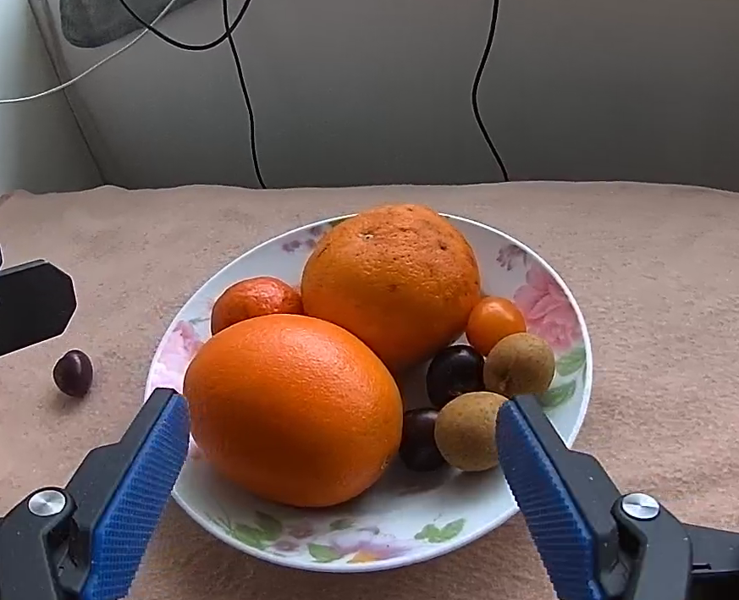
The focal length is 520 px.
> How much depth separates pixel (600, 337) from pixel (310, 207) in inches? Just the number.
4.5
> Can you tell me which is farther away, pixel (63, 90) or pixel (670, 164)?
pixel (63, 90)
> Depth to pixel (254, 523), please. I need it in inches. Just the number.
6.2
